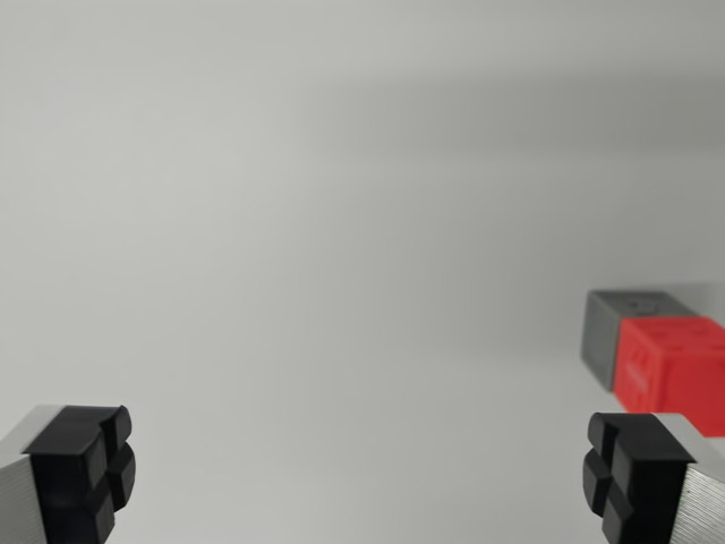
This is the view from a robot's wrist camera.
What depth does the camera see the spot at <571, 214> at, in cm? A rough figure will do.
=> 40 centimetres.
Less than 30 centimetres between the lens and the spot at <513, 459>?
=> Nope.
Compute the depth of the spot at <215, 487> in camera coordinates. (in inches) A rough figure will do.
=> 18 inches.
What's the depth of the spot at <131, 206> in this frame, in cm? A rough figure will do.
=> 40 centimetres.
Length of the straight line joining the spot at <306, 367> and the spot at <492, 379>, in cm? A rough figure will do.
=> 14 centimetres.
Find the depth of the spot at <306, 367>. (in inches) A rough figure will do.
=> 17 inches.
